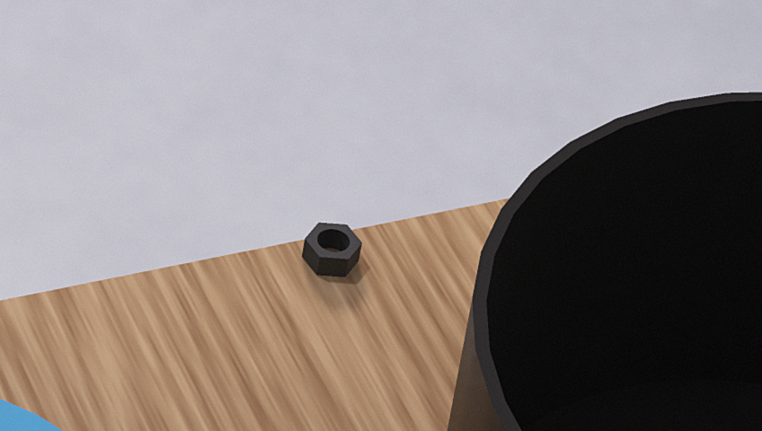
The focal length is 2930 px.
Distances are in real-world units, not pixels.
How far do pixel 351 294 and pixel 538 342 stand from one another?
0.07m

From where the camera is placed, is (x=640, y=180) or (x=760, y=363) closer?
(x=640, y=180)

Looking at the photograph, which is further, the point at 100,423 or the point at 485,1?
the point at 485,1

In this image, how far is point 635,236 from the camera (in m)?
0.69

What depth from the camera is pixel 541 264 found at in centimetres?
66.8

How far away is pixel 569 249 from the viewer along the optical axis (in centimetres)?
67.5

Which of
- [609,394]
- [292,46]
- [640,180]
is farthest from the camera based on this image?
[292,46]

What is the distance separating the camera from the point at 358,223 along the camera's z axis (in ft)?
5.51

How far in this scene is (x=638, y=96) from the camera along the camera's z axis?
1798 mm

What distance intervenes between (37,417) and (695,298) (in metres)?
0.16

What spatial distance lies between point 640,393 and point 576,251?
0.208ft

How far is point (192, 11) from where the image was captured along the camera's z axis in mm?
1798

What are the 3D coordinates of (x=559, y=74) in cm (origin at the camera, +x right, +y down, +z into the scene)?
(11.0, -8.7, 180.4)

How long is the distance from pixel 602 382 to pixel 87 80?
3.437ft

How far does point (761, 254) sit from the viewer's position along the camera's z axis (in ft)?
2.32

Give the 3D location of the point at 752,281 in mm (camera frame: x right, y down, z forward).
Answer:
(90, 16, 712)

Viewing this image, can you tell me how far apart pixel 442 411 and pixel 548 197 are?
8.8 cm

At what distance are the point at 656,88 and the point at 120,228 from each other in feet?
1.19

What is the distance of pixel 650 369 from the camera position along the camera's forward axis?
72.6 centimetres

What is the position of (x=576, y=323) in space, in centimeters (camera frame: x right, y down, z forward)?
(4.7, 2.6, 69.9)

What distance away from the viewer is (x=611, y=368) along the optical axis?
0.72 metres

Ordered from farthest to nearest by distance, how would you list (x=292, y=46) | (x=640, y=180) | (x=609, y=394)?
(x=292, y=46) > (x=609, y=394) > (x=640, y=180)
